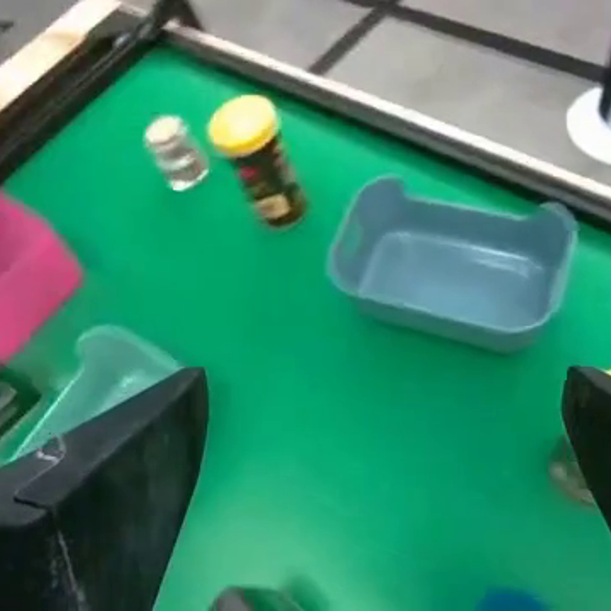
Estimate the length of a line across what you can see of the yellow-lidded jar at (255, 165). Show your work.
Physical size ≈ 10.7 cm
Edge pixels: (234, 99), (274, 224)
Size in pixels = √((274 − 234)² + (224 − 99)²) = 131 px
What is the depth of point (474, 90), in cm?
169.7
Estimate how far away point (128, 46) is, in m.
0.645
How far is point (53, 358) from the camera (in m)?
0.469
